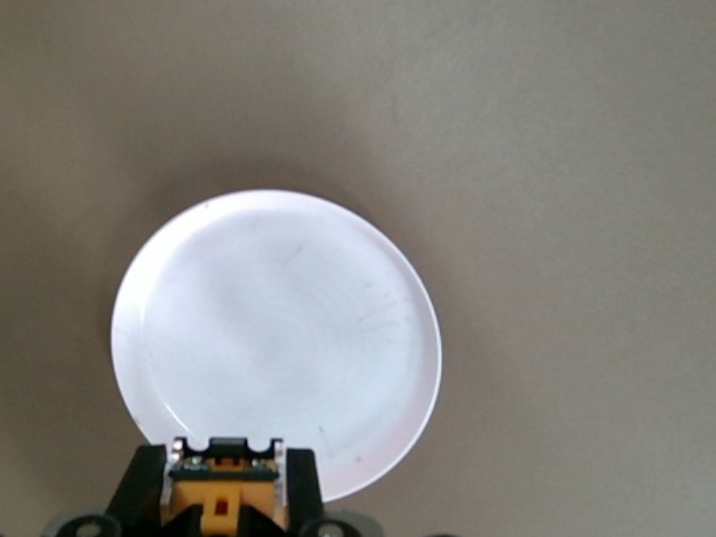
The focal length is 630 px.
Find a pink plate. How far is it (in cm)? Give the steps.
Pixel: (277, 337)
Edges: (122, 284), (439, 386)
Size in pixels = √((439 − 122)² + (386 − 284)²) = 333 px
Real size ≈ 18.5 cm
Depth = focal length × real size / size in pixels = 630 × 18.5 / 333 = 35.0 cm
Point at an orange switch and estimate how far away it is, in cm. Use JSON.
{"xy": [222, 487], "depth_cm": 13.5}
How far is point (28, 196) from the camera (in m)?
0.37
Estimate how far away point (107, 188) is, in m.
0.36
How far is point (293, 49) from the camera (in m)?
0.33
